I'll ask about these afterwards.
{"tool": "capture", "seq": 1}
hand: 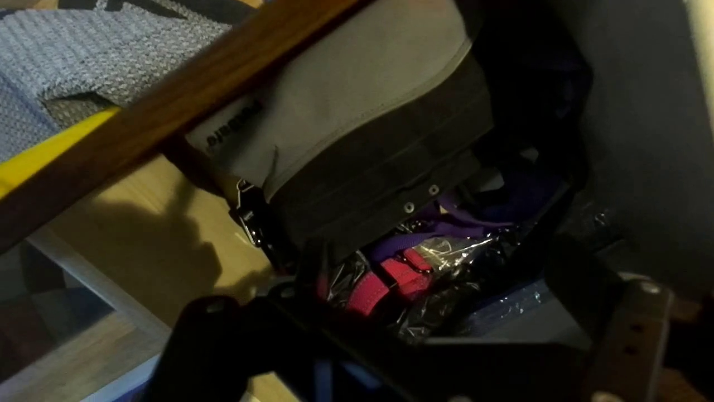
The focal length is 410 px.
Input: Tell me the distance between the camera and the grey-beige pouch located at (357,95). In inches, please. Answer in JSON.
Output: {"value_in": 9.7}
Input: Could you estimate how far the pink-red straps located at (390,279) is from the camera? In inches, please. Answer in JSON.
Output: {"value_in": 13.4}
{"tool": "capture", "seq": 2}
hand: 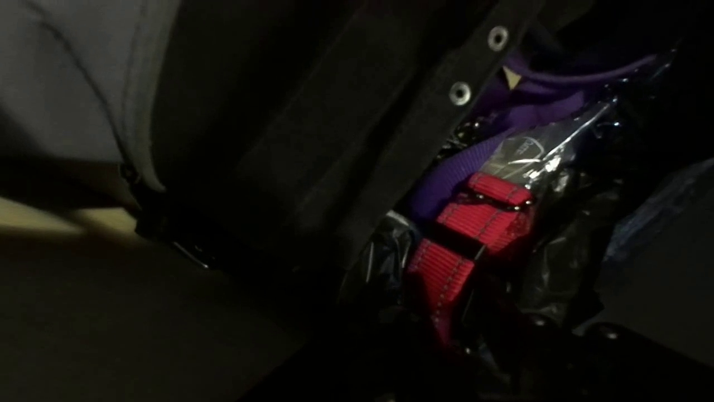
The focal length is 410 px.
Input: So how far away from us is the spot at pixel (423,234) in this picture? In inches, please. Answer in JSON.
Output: {"value_in": 5.9}
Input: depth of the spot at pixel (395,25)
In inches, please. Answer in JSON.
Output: {"value_in": 4.4}
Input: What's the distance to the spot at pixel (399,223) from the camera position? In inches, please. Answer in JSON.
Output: {"value_in": 5.9}
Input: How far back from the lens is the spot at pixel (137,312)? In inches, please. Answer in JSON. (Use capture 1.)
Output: {"value_in": 8.3}
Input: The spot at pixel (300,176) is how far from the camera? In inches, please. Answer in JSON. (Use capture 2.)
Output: {"value_in": 5.2}
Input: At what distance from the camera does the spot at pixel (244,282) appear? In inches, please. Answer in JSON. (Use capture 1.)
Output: {"value_in": 12.3}
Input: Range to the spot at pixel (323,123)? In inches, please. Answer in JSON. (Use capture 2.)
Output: {"value_in": 4.9}
